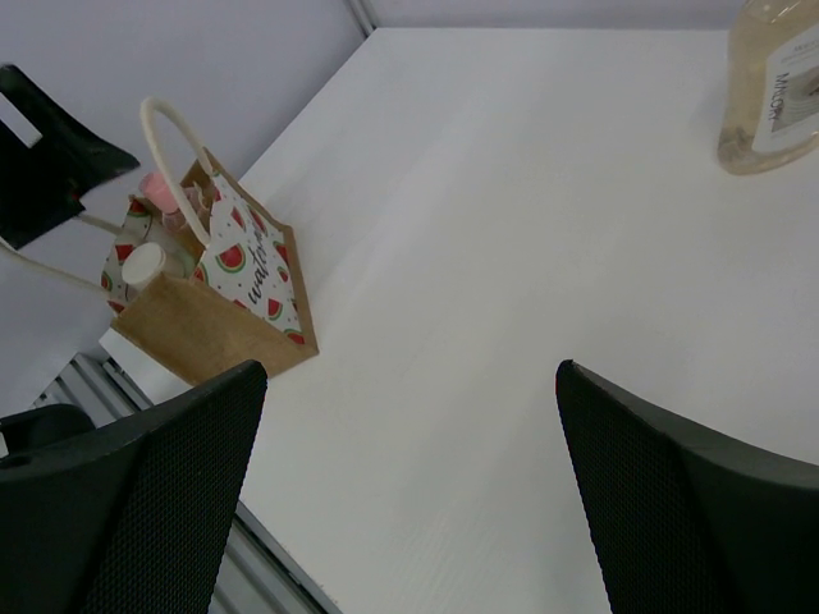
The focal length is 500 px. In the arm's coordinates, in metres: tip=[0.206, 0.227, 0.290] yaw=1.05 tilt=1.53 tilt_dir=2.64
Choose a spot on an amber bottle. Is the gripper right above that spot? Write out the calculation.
Amber bottle: at (774, 90)
Spot straight below the gripper: (575, 545)
Offset right in the picture ≈ 0.219 m
Offset up in the picture ≈ 0.285 m
Picture right, in the arm's axes = (cos(yaw), sin(yaw)) = (cos(1.05), sin(1.05)) = (0.498, 0.867)
Picture up, in the arm's axes = (-sin(yaw), cos(yaw)) = (-0.867, 0.498)
Move = offset right * picture right + offset up * picture up = 0.219 * (0.498, 0.867) + 0.285 * (-0.867, 0.498) = (-0.138, 0.332) m
Target = tip + move = (0.206, 0.227) + (-0.138, 0.332) = (0.068, 0.559) m
Distance to move = sqrt((-0.138)^2 + 0.332^2) = 0.360 m
Lined up (within 0.02 m)? 0.360 >= 0.02, so no
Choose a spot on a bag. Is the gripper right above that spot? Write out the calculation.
Bag: at (218, 301)
Spot straight below the gripper: (575, 545)
Offset right in the picture ≈ -0.260 m
Offset up in the picture ≈ 0.202 m
Picture right, in the arm's axes = (cos(yaw), sin(yaw)) = (cos(1.05), sin(1.05)) = (0.498, 0.867)
Picture up, in the arm's axes = (-sin(yaw), cos(yaw)) = (-0.867, 0.498)
Move = offset right * picture right + offset up * picture up = -0.260 * (0.498, 0.867) + 0.202 * (-0.867, 0.498) = (-0.305, -0.125) m
Target = tip + move = (0.206, 0.227) + (-0.305, -0.125) = (-0.099, 0.102) m
Distance to move = sqrt((-0.305)^2 + (-0.125)^2) = 0.330 m
Lined up (within 0.02 m)? 0.330 >= 0.02, so no
